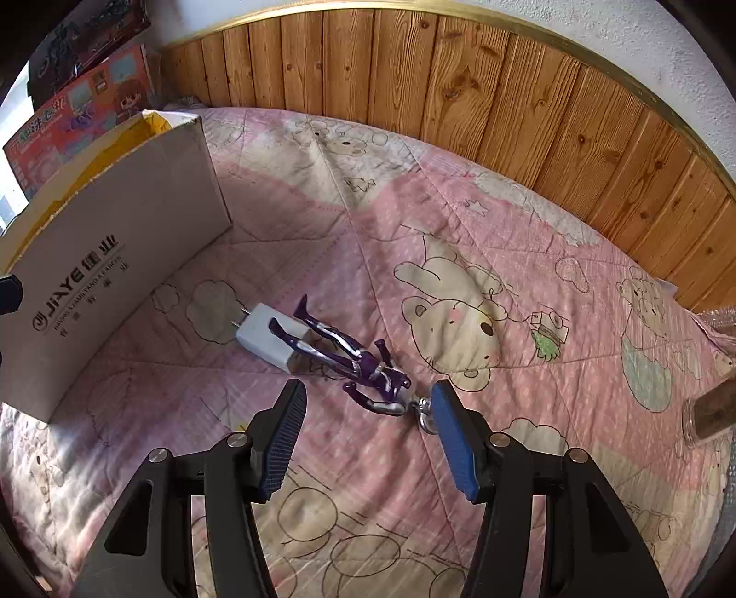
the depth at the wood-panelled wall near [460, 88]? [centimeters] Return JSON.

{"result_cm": 26.7}

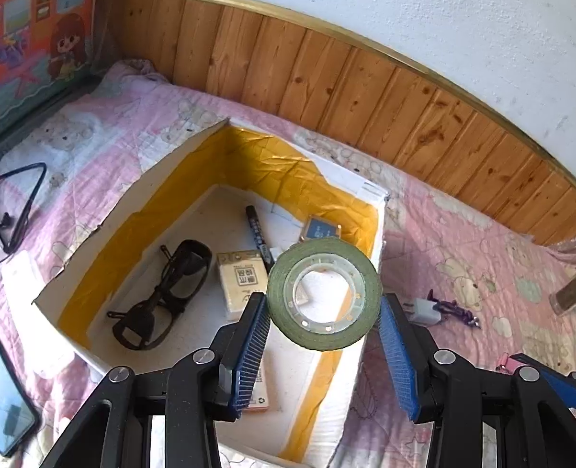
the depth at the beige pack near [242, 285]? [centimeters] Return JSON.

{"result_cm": 31.2}

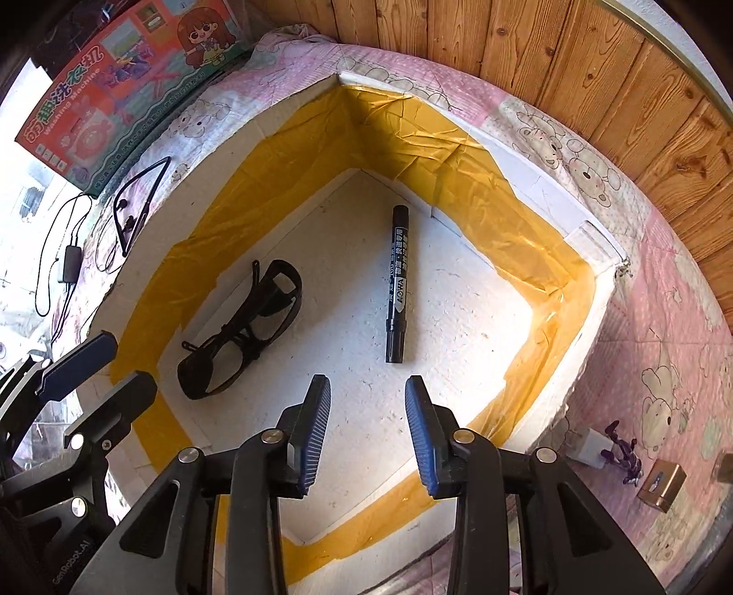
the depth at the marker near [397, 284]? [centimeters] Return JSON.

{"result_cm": 21.6}

